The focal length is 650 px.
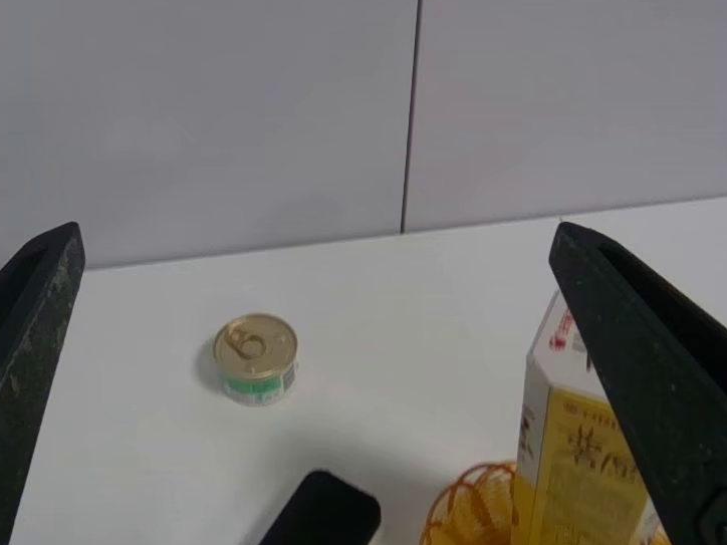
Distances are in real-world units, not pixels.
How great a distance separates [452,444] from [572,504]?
17.7 centimetres

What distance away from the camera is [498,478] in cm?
43.5

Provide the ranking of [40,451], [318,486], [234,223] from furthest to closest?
1. [234,223]
2. [40,451]
3. [318,486]

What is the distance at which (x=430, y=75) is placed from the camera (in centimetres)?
54.2

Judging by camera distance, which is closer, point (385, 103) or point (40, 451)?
point (40, 451)

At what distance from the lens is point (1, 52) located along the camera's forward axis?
44.8 centimetres

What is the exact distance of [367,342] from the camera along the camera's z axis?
0.56 metres

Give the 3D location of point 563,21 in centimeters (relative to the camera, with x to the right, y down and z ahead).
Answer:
(15.5, -19.8, 53.2)

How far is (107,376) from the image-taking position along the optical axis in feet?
1.71

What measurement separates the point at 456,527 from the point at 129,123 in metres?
0.39

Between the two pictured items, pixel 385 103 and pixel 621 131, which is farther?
pixel 621 131

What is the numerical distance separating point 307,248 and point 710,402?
0.56 m

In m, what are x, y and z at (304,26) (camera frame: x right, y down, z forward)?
(-0.046, -0.189, 0.490)

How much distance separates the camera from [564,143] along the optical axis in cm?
61.6

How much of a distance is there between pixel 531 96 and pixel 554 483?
0.36 meters

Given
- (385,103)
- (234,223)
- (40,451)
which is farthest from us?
(234,223)

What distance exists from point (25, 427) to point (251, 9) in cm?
44.4

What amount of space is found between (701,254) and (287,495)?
437mm

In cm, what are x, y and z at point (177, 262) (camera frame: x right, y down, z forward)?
(-18.3, -1.0, 61.7)

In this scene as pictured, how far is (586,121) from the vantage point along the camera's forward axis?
0.60 meters

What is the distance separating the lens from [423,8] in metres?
0.50

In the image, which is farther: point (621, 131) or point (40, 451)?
point (621, 131)

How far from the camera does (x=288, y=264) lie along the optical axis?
620mm
